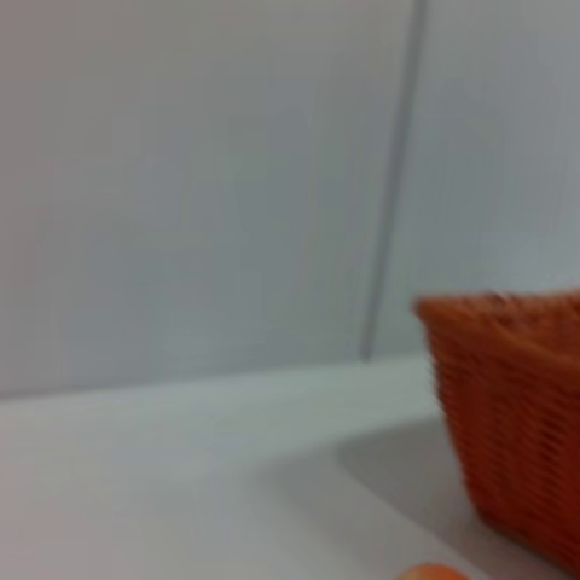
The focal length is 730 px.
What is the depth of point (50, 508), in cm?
38.4
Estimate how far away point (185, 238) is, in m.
0.512
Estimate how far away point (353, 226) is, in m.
0.572
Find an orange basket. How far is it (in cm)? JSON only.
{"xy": [557, 424], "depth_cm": 35.1}
